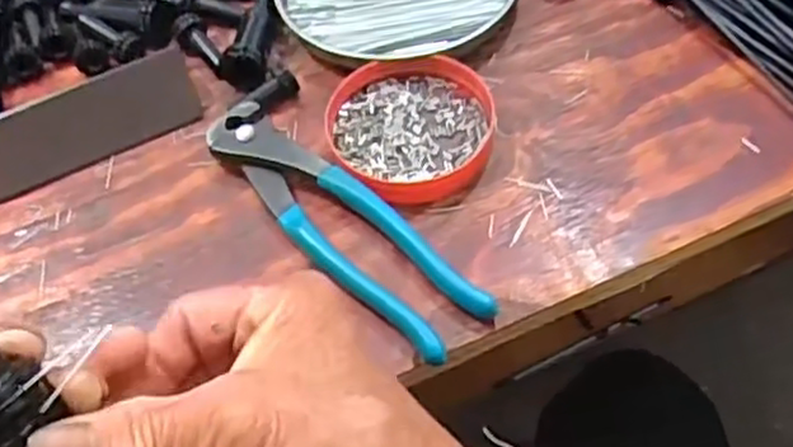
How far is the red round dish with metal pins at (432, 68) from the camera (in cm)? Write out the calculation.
Opposite edges: (323, 130), (495, 130)
Actual size across the view ≈ 8.3 cm
Size in pixels = 495 - 323 = 172 px
Focal length ≈ 820 px
Depth = focal length · actual size / size in pixels = 820 · 8.3 / 172 = 39.6 cm
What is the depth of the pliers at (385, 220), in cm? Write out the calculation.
Opposite edges: (241, 102), (485, 320)
Actual size across the view ≈ 14.8 cm
Size in pixels = √((485 - 241)² + (320 - 102)²) = 327 px
Depth = focal length · actual size / size in pixels = 820 · 14.8 / 327 = 37.1 cm
